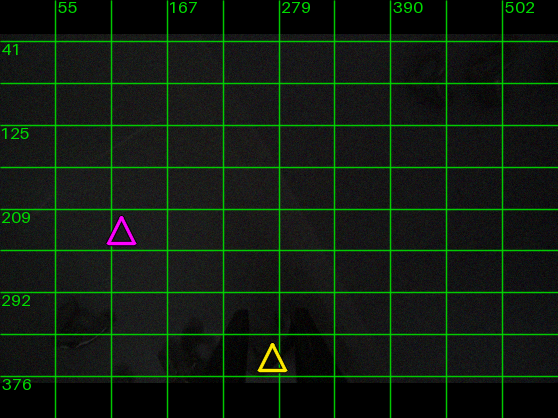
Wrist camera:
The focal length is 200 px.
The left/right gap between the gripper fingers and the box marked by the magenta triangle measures 91 millimeters left.
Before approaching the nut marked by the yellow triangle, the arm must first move 1 millimeter left and 19 millimeters down.
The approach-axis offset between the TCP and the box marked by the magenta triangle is 34 millimeters.
